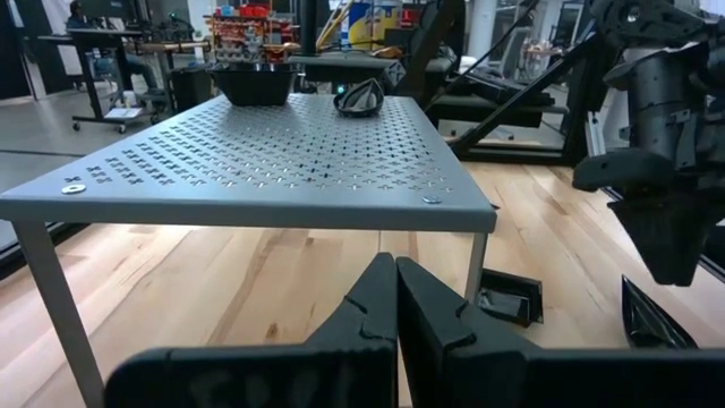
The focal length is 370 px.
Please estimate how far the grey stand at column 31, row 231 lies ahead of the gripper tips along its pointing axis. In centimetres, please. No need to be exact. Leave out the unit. 6
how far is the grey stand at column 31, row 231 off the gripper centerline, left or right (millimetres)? left 170
